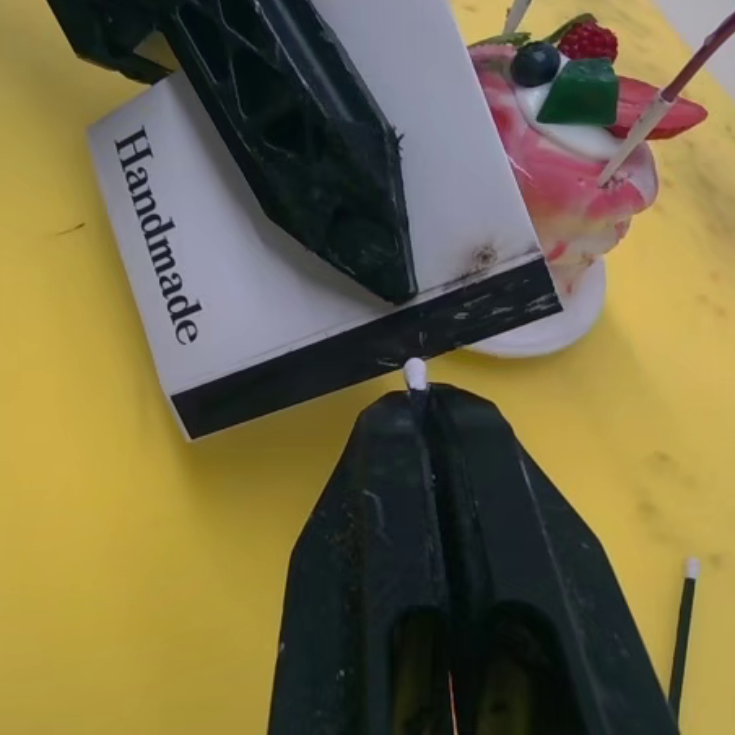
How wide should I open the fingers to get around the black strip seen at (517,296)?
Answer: Probably around 1.1 centimetres.
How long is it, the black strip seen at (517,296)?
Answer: I'd guess 8.6 centimetres.
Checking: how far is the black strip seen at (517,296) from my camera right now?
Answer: The depth is 12.1 centimetres.
